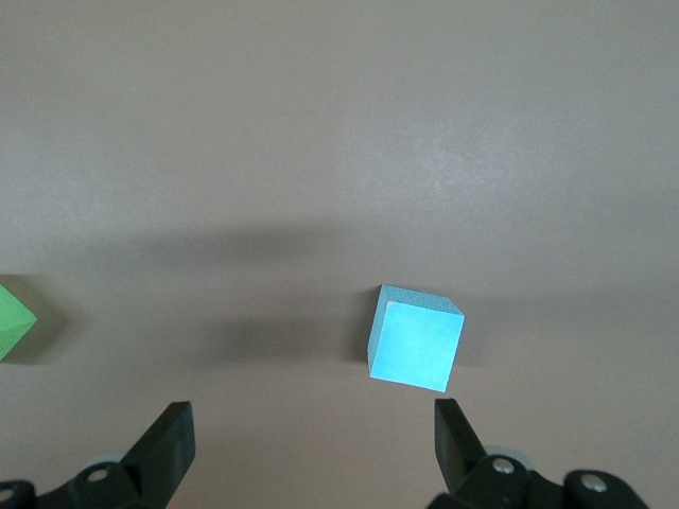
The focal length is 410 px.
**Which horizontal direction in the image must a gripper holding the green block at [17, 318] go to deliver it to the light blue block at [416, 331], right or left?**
Right.

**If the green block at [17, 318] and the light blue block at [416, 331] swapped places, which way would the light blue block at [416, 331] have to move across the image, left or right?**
Left.

